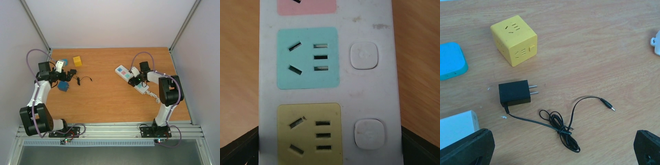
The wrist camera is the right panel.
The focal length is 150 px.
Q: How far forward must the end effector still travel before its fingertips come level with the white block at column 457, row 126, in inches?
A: 3.6 in.
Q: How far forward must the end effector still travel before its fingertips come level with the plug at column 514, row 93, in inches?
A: 5.7 in.
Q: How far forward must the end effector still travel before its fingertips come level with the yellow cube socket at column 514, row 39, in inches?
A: 7.5 in.
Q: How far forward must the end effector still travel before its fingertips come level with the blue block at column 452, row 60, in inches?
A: 7.1 in.
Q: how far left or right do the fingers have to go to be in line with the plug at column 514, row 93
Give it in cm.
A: Something like 8.2 cm left.
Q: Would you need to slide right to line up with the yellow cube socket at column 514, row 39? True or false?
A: false
